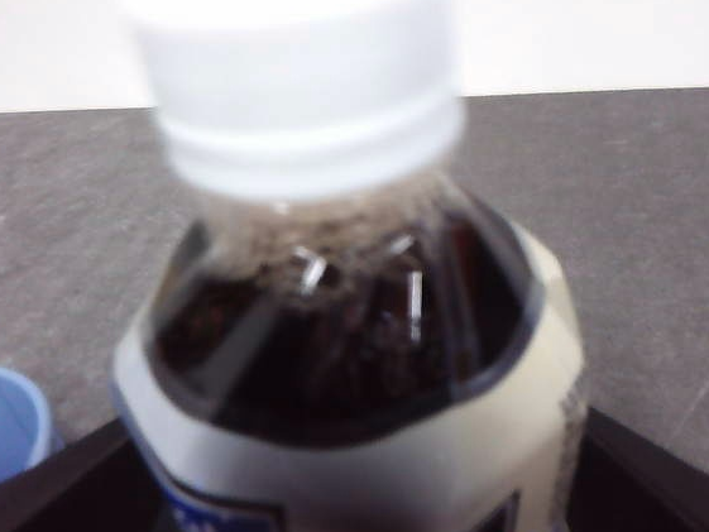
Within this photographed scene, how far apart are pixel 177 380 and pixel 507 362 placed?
0.145ft

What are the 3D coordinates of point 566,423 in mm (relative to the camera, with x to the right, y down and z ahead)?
(37, 27, 99)

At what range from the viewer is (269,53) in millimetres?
258

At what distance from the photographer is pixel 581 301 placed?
1.009 feet

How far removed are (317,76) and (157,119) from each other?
0.383 metres

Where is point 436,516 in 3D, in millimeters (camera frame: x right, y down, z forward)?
(9, 27, 62)

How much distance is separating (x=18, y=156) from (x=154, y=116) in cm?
13.3

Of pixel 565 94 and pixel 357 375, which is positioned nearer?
pixel 357 375

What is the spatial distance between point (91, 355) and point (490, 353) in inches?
11.55

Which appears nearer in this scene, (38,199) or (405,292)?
(405,292)

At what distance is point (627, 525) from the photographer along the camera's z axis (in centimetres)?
8.6

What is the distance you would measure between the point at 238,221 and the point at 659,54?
444mm

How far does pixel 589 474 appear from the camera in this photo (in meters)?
0.097

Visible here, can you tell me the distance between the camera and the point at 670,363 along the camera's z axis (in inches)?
10.57

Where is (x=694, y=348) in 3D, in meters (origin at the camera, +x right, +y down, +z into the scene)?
(0.163, 0.040, 0.274)

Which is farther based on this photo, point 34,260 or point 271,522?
point 34,260

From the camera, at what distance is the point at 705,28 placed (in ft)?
1.556

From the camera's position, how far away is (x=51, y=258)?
40.4 cm

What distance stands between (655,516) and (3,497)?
90 millimetres

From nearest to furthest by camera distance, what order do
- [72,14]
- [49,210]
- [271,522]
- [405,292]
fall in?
[271,522], [405,292], [49,210], [72,14]

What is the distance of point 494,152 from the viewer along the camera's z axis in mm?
454

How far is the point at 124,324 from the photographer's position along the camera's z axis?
338 millimetres

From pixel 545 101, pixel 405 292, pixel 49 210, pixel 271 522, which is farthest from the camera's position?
pixel 545 101
